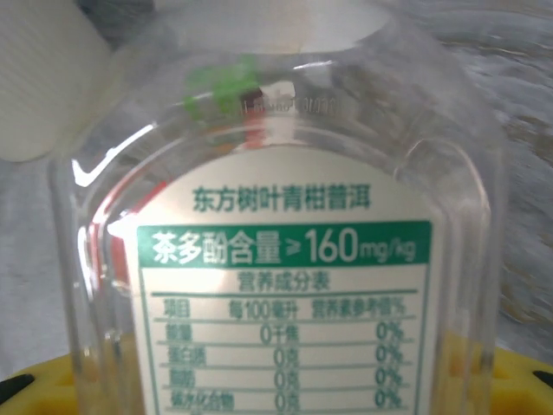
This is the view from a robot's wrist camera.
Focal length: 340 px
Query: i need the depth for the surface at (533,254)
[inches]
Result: About 9.0 inches from the camera.
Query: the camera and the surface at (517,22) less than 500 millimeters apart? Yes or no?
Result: yes
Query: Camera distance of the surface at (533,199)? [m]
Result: The surface at (533,199) sits about 0.241 meters away.
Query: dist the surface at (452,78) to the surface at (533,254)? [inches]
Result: My estimate is 6.6 inches.
